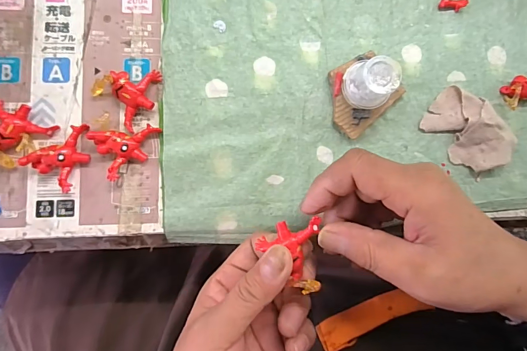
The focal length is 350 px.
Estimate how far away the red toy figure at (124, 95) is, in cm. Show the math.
Opposite edges: (95, 81), (162, 81)
Actual size ≈ 5.1 cm
Apparent size = 162 − 95 = 67 px
Distance = focal length × actual size / apparent size = 350 × 5.1 / 67 = 26.6 cm
